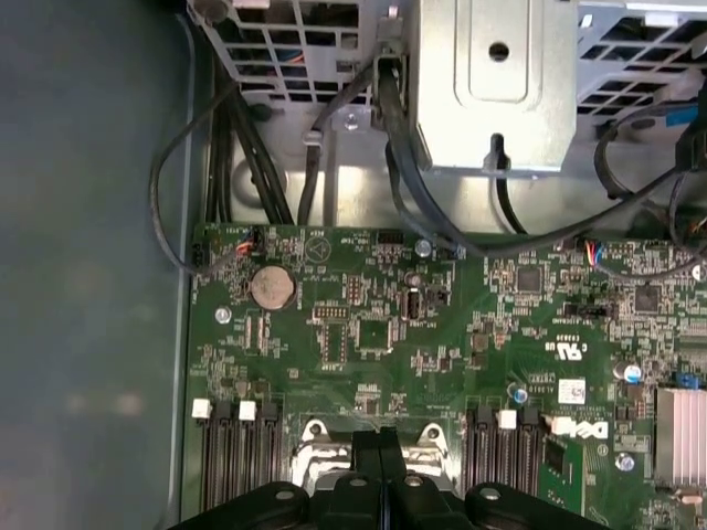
Which is the more distant of pixel 33,18 and the grey metal drive cage located at 497,76? -> The grey metal drive cage located at 497,76
does pixel 491,412 sit closer to the lens than pixel 234,175 does
True or false? -> True
how far away is the green board located at 366,331 from the camera in this shot
No need to be exact. -> Around 21 cm
